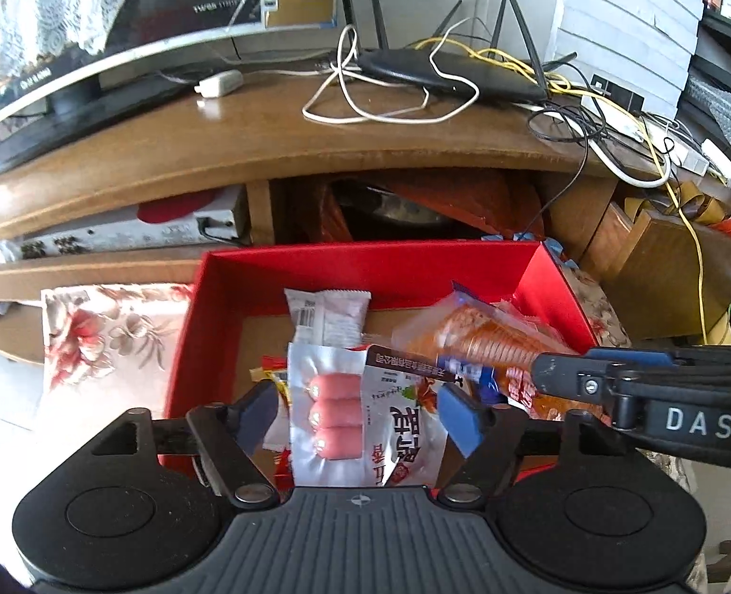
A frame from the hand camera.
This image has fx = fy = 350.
Input: What's the distance from my viewpoint to the spot at (578, 123)? A rough figure will do.
Output: approx. 28 cm
Input: What's the distance from my viewpoint to the spot at (540, 251)? A rough figure will do.
Output: approx. 28 cm
Input: What's the distance from my viewpoint to the spot at (227, 416)? A rough figure will do.
Output: approx. 10 cm
Input: What's the distance from my viewpoint to the spot at (323, 47)? A rough figure will do.
Output: approx. 52 cm
Input: What's the distance from my viewpoint to the spot at (606, 166)? A rough figure will do.
Output: approx. 28 cm
